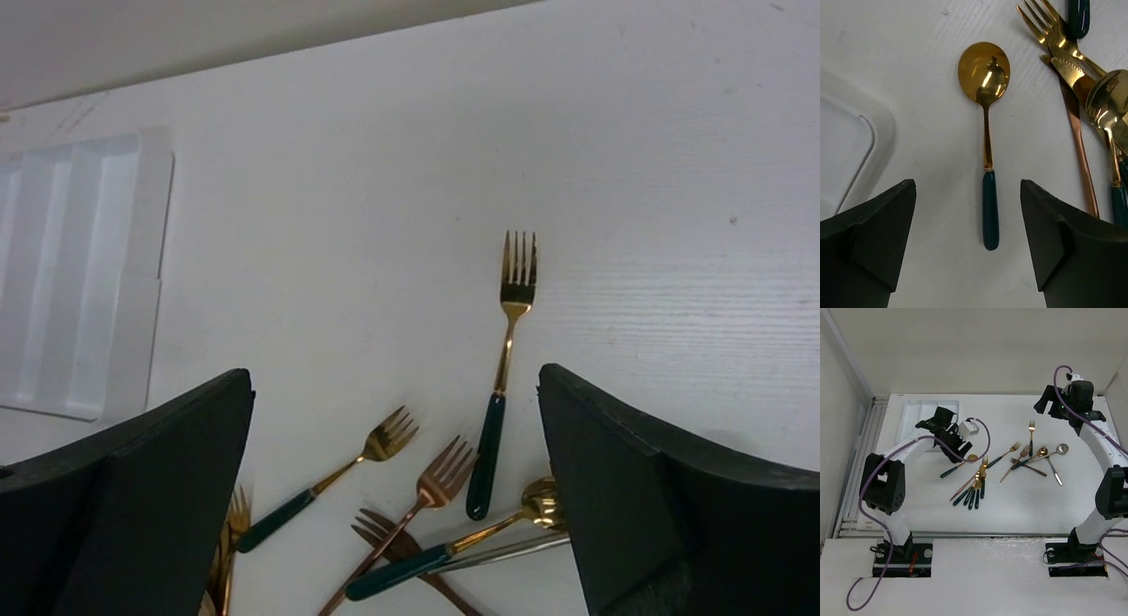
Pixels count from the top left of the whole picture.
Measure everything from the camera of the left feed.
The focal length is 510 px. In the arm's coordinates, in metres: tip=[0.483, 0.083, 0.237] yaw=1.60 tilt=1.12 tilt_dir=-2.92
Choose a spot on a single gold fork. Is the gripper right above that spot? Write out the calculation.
Single gold fork: at (487, 443)
Where the gripper would land: (523, 400)
Gap right in the image ≈ -0.026 m
Gap up in the image ≈ -0.027 m
Image right, in the arm's axes = (cos(yaw), sin(yaw)) = (cos(1.60), sin(1.60)) = (-0.029, 1.000)
Image up, in the arm's axes = (-sin(yaw), cos(yaw)) = (-1.000, -0.029)
Move = gap right · image right + gap up · image up = -0.026 · (-0.029, 1.000) + (-0.027) · (-1.000, -0.029) = (0.028, -0.025) m
New position = tip + move = (0.483, 0.083) + (0.028, -0.025) = (0.511, 0.058) m
Length of the move = √(0.028² + (-0.025)²) = 0.038 m
Lined up (within 0.02 m)? 0.038 ≥ 0.02, so no
